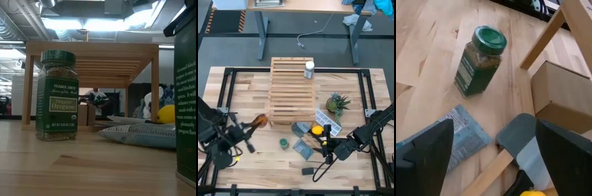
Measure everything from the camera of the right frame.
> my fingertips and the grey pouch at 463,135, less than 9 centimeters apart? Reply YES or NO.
NO
